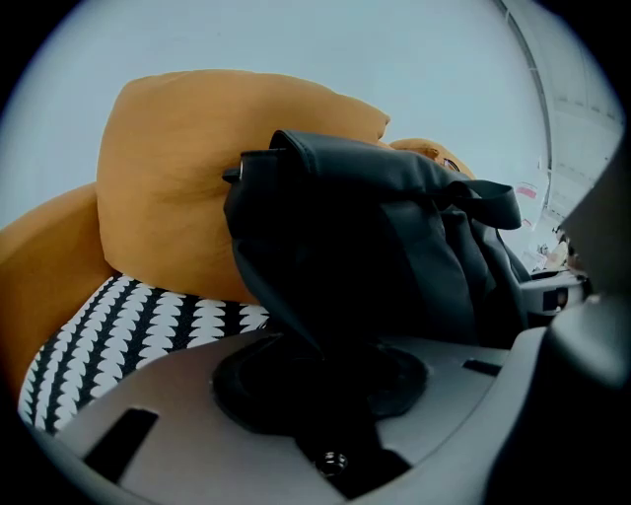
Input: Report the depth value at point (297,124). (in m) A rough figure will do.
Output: 0.14 m.
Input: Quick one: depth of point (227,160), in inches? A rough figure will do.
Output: 5 in.
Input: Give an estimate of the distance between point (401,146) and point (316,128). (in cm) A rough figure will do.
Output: 29 cm.
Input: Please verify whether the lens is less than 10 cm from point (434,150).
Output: No.
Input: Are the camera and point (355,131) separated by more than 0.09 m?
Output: Yes.
